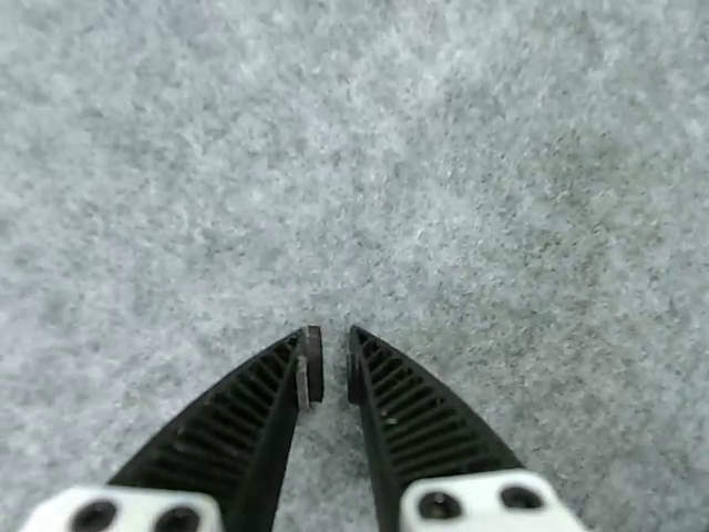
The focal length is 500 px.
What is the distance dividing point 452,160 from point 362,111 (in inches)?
1.00

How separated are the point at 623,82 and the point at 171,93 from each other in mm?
111

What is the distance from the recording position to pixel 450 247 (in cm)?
12.8

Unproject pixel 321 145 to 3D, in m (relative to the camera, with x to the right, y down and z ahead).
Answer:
(-0.005, -0.027, 0.120)

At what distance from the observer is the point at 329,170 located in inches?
4.75

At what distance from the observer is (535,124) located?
4.99 inches

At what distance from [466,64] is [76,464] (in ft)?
0.45

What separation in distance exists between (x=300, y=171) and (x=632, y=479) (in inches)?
5.13

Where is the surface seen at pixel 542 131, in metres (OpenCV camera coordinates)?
(0.050, -0.032, 0.127)

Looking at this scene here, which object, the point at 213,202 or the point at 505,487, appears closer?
the point at 505,487

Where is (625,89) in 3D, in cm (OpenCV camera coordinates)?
(7.2, -4.3, 12.9)

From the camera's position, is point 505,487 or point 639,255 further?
point 639,255

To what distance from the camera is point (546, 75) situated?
125mm

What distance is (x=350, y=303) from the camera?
12.6cm

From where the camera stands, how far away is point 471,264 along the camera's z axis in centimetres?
13.0

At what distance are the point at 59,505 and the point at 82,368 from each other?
2.21 inches

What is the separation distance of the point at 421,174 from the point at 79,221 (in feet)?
0.27

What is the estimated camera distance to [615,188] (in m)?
0.13

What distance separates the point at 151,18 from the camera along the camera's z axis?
0.11 meters

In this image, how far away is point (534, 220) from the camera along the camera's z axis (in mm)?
131

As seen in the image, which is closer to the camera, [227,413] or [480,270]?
[227,413]
